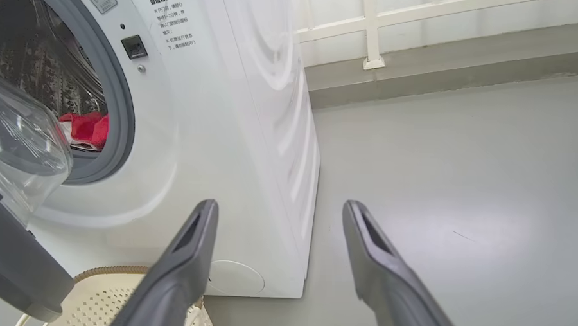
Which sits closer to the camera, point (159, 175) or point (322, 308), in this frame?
Depth-wise, of point (159, 175) and point (322, 308), the nearer is point (159, 175).
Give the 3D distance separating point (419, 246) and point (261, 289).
As the crow flies, point (419, 246) to point (261, 289) is 0.294 m.
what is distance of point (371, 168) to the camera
From where the picture was taken, point (371, 168) is about 0.794 m away.
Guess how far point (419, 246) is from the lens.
Seen from the camera, point (419, 246) lies at a depth of 0.586 m.
